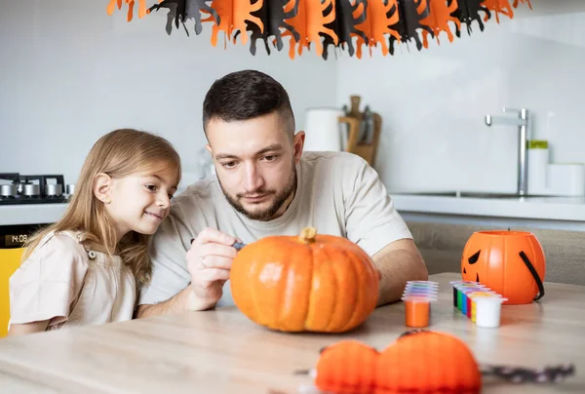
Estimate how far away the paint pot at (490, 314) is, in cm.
117.3
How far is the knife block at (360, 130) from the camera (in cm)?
366.4
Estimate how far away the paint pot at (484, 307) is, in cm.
121.5
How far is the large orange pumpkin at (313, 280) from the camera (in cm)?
110.0
